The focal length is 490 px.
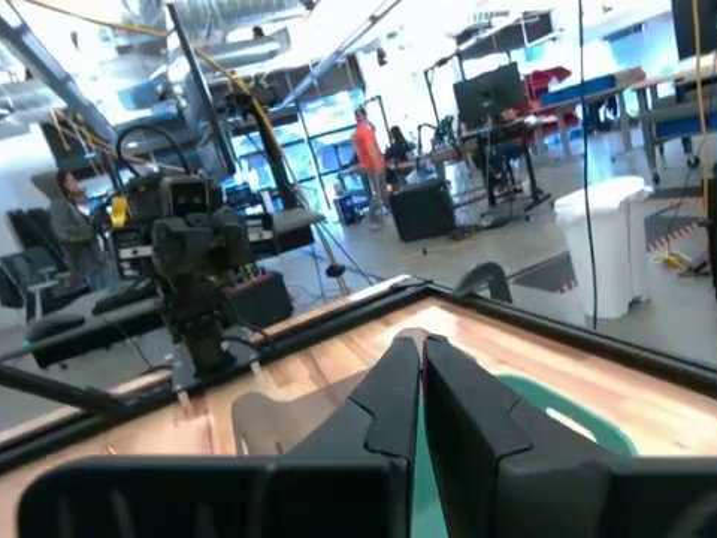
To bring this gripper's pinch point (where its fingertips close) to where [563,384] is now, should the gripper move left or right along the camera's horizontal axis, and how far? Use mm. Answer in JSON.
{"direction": "right", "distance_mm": 185}

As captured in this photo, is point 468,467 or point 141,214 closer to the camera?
point 468,467

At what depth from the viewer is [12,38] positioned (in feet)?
12.068

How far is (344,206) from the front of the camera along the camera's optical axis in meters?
5.549

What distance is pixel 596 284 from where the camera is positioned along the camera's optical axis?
230.9 cm

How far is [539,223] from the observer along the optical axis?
431.7 centimetres

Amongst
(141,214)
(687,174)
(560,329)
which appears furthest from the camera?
(687,174)

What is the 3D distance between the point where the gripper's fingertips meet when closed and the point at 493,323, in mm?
561

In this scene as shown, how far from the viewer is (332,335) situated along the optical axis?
2.536ft

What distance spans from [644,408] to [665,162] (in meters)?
5.144

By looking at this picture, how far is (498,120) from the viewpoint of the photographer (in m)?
4.438

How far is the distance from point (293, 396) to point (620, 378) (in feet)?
1.222

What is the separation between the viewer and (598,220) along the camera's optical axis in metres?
2.173

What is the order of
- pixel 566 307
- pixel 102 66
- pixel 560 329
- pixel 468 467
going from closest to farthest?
pixel 468 467
pixel 560 329
pixel 566 307
pixel 102 66

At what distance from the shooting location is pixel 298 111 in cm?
534.3

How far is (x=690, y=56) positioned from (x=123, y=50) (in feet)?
15.495

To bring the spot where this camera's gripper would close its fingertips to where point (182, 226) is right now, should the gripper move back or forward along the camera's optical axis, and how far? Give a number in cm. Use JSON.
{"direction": "forward", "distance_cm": 42.2}

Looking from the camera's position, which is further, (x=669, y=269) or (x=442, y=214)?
(x=442, y=214)

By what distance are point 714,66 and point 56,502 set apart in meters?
3.322

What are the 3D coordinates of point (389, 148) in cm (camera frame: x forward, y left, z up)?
(537.2, -34.5, 133.4)

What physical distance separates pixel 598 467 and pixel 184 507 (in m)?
0.035

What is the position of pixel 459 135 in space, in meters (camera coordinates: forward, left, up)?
(4.619, -0.973, 1.285)

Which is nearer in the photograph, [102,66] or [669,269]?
[669,269]

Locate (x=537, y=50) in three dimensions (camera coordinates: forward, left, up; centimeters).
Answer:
(515.9, -194.1, 237.6)

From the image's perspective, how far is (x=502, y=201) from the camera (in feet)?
16.708

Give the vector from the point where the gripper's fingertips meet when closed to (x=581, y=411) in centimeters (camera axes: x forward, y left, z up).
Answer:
(18.5, -12.4, -7.0)

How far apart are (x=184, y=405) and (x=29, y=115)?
5894 mm
